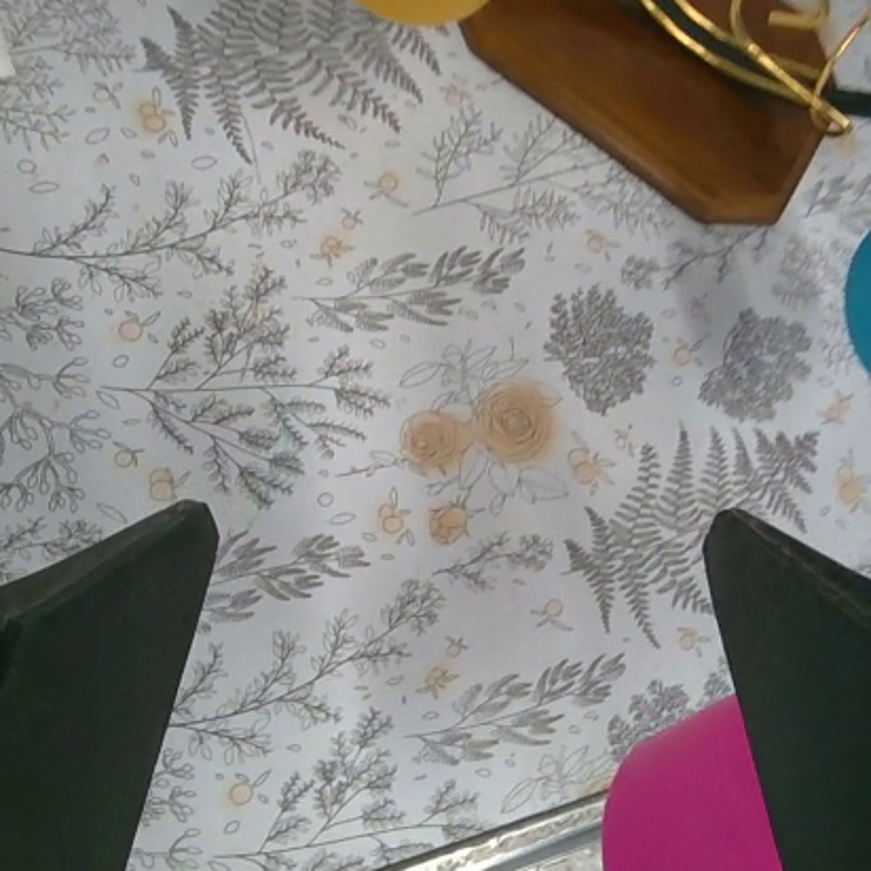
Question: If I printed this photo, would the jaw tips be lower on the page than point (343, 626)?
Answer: No.

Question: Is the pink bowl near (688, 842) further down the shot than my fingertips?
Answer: Yes.

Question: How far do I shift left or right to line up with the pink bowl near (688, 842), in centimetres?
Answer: Right 5.1 centimetres.

